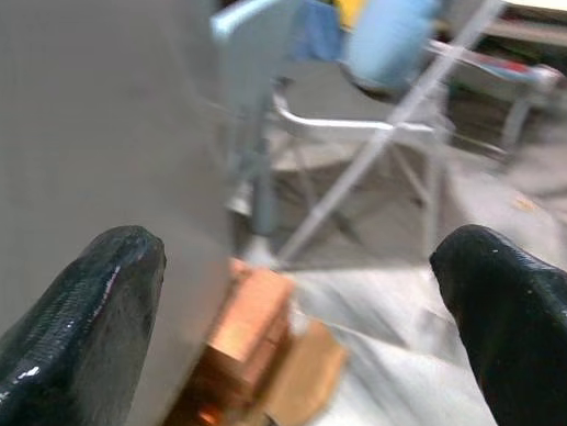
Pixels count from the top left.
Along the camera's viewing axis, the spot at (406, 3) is 0.95m out.
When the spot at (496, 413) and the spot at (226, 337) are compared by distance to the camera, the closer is the spot at (496, 413).
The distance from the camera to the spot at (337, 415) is 0.86m.
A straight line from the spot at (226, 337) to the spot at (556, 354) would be 0.74m long.
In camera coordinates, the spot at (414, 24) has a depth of 0.93m.
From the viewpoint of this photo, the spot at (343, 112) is 0.97m away.
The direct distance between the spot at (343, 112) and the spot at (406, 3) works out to 0.26m.
